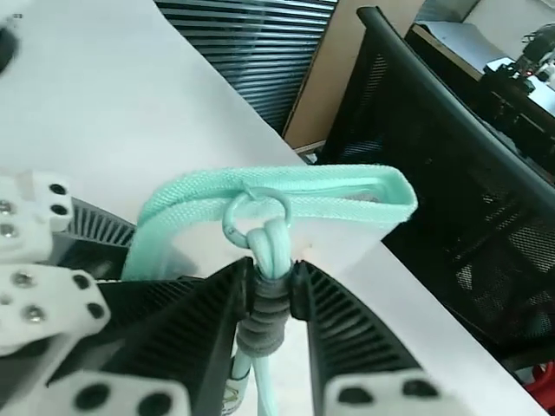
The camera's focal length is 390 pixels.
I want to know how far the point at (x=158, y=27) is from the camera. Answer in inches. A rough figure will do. ~23 in
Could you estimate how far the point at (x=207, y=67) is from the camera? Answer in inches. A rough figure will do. ~22 in
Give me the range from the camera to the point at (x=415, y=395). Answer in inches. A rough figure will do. ~3 in
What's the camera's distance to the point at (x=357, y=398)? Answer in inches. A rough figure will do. ~3 in
